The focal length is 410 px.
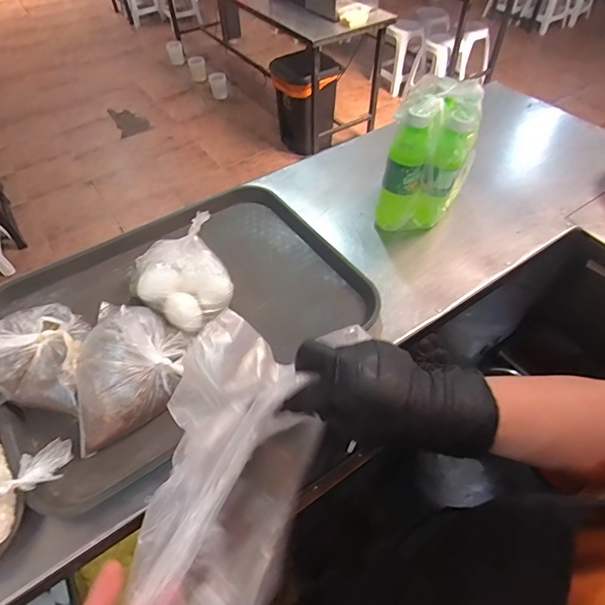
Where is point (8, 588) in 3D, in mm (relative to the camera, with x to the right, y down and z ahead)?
(-266, 259, 371)

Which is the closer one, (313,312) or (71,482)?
(71,482)

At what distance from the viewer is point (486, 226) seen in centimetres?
65.4

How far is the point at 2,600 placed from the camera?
0.369m

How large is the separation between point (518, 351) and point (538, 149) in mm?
484

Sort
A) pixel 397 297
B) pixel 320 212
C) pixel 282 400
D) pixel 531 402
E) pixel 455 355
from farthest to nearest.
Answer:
pixel 455 355
pixel 320 212
pixel 397 297
pixel 531 402
pixel 282 400

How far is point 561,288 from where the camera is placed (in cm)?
90.4

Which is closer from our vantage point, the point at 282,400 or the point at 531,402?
the point at 282,400

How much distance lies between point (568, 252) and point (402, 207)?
0.435m

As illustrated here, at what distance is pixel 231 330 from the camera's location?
1.165ft

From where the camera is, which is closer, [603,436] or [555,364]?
[603,436]

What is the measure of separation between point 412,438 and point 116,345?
0.316 meters

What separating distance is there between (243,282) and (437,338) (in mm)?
521

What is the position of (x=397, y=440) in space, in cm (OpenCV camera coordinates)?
(7.2, 10.6, 31.3)

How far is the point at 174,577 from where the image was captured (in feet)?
0.867

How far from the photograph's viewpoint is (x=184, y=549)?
27.1 centimetres

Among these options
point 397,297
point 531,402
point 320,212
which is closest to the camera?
point 531,402

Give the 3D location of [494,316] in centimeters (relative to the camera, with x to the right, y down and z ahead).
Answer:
(40.6, 2.9, 86.9)

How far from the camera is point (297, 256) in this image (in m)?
0.619

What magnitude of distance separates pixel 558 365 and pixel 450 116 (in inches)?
30.03

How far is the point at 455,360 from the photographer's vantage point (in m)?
0.944

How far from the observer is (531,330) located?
994 millimetres

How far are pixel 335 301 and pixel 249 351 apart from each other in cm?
22.9
